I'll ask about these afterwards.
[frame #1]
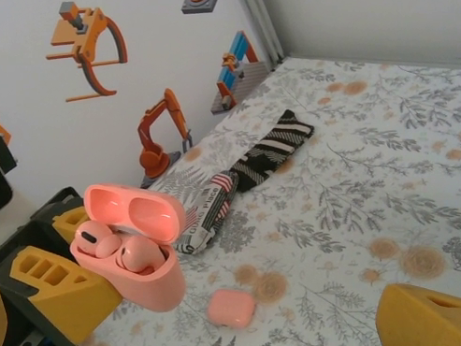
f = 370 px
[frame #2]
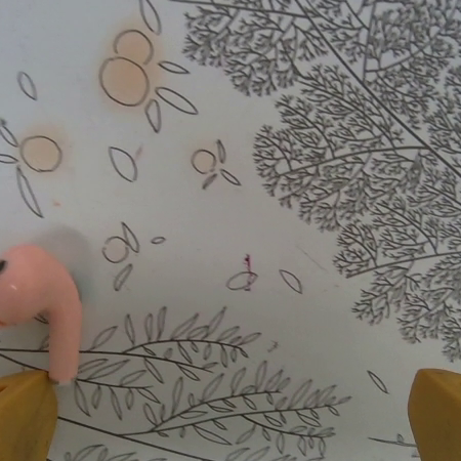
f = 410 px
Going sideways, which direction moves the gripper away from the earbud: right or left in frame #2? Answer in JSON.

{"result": "right"}

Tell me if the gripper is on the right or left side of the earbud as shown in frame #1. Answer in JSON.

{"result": "right"}

